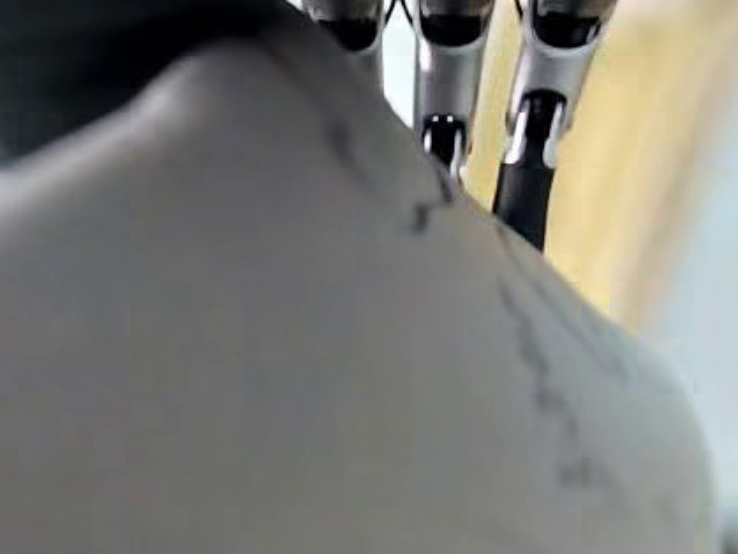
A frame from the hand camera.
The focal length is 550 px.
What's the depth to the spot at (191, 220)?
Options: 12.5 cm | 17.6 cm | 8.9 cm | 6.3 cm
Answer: 6.3 cm
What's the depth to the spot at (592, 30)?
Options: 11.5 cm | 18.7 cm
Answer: 11.5 cm
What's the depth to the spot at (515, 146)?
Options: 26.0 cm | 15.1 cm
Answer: 15.1 cm
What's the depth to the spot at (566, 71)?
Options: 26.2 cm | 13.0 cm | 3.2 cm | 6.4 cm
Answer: 13.0 cm
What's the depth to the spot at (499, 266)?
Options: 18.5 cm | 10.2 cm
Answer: 10.2 cm
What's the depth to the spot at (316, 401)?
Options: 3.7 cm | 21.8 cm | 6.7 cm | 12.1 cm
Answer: 6.7 cm
